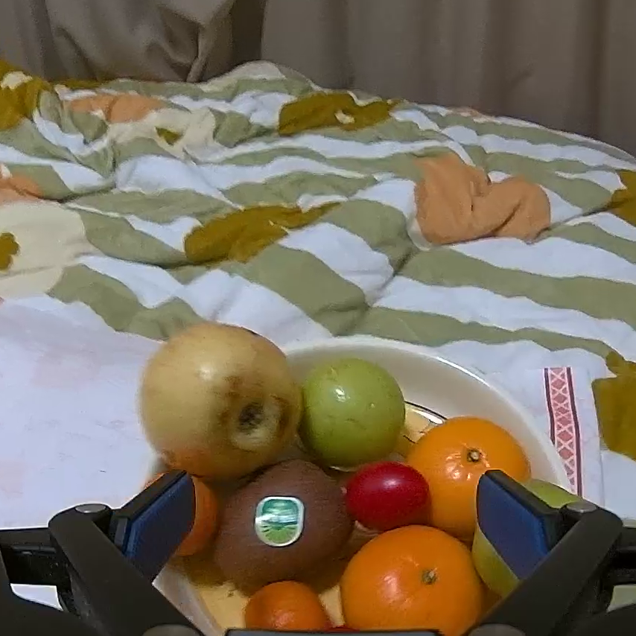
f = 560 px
greater camera distance (the shallow cream ceramic bowl, the small glossy red tomato-like fruit) - The shallow cream ceramic bowl
width (the green sticker) - 20 mm
closer to camera (the large yellowish round pear vs the smooth green apple) - The large yellowish round pear
camera depth of the green sticker - 213 mm
